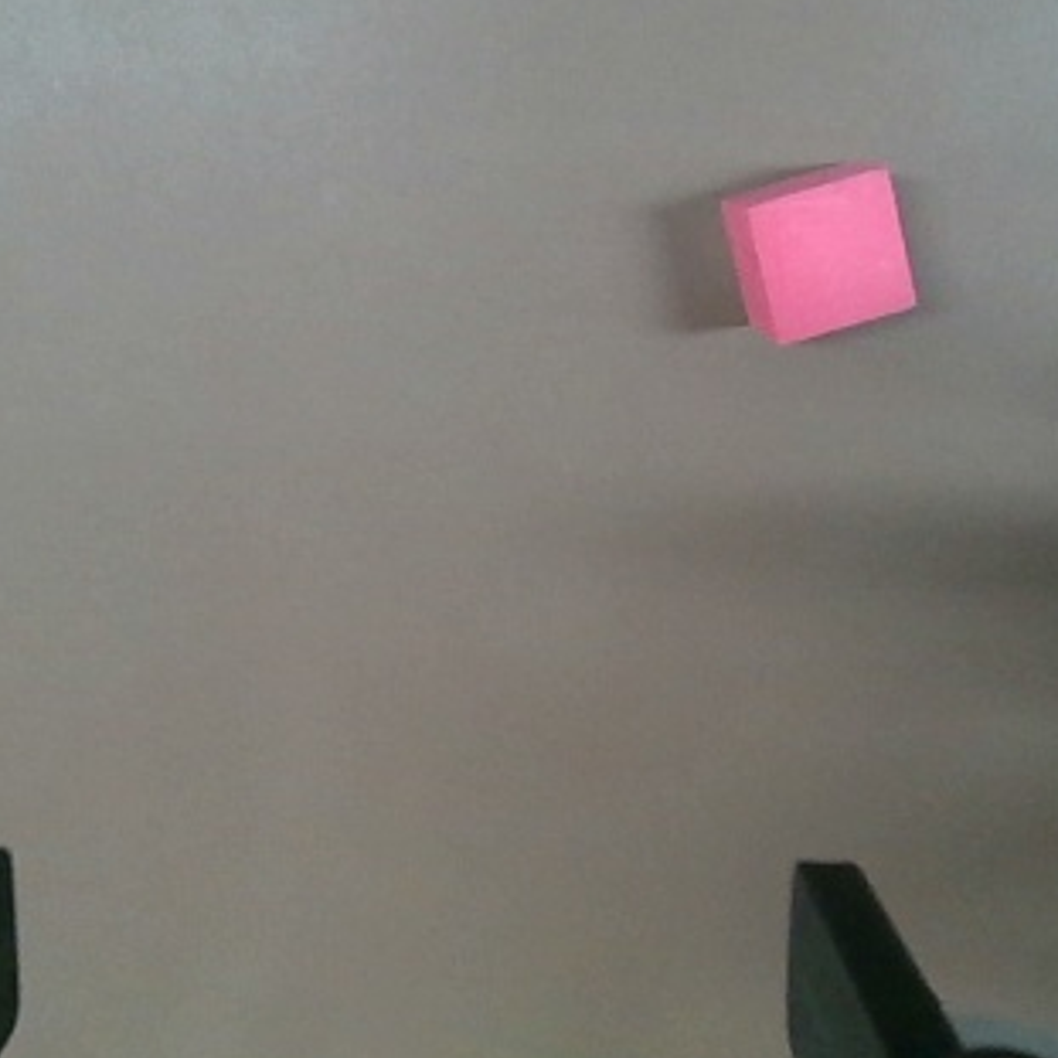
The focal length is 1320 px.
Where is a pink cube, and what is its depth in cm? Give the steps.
Pixel: (821, 243)
Opposite edges: (741, 274), (901, 230)
Apparent size = sqrt((901 - 741)^2 + (274 - 230)^2) = 166 px
Real size: about 6.7 cm
Depth = focal length * real size / apparent size = 1320 * 6.7 / 166 = 53.3 cm
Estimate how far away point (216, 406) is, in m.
0.614
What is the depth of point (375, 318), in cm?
60.4
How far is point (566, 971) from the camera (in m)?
0.680
